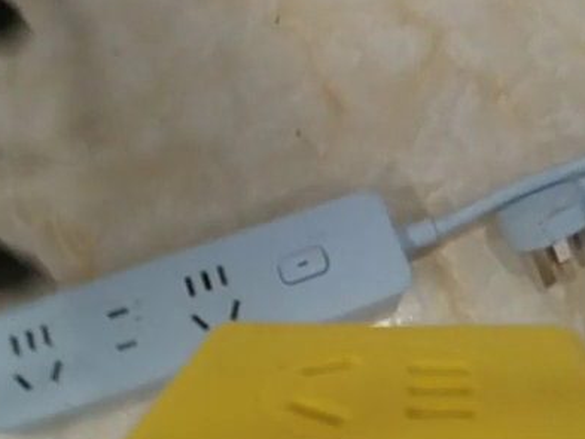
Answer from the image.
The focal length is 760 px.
Operator: Is the camera closer to the point at (582,363) than to the point at (416,206)? Reply YES or NO.
Robot: YES
Operator: Guess how far the point at (14,136) is from the lens.
Robot: 13.3 inches
Operator: Depth to the point at (85,301), please.
Robot: 11.2 inches
Operator: What's the depth to the point at (128,247)?
Robot: 12.5 inches
Operator: Estimate depth: the point at (427,237).
Robot: 11.8 inches
Operator: Would you say the point at (197,296) lies more than 6 inches from where the camera is? Reply YES or NO.
Robot: YES
Operator: Find the real distance, not the image one, between the point at (14,136) and the point at (427,237).
Robot: 7.5 inches
